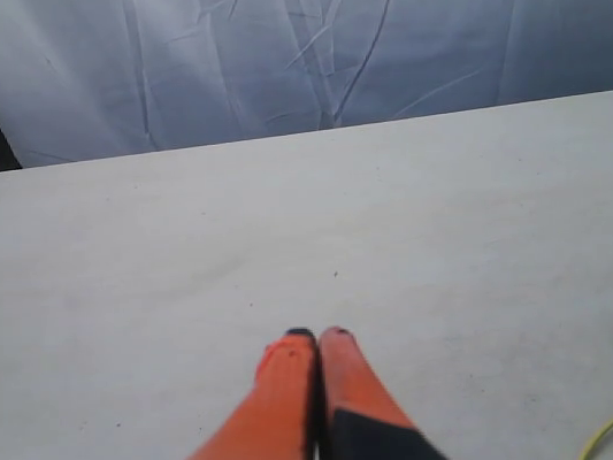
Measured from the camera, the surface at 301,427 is 7.9 cm away.
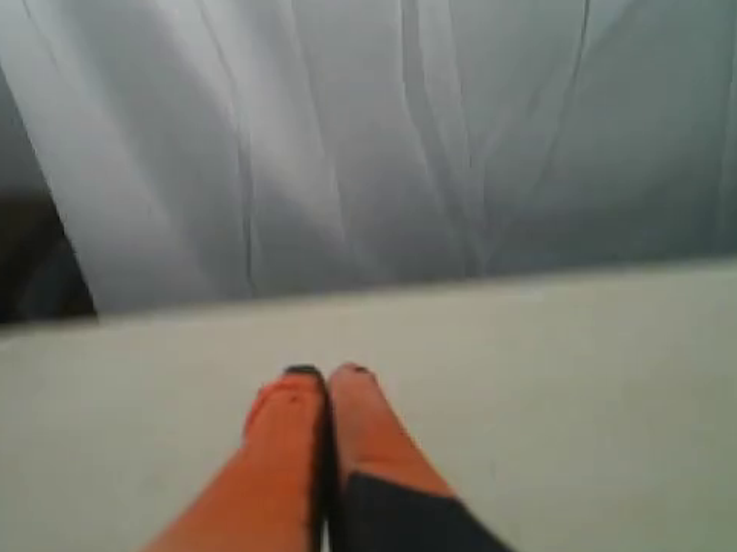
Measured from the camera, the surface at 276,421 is 9.6 cm away.
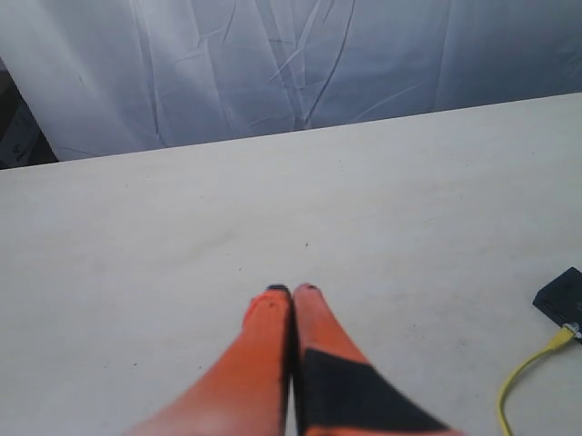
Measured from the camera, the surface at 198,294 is 49.6 cm away.
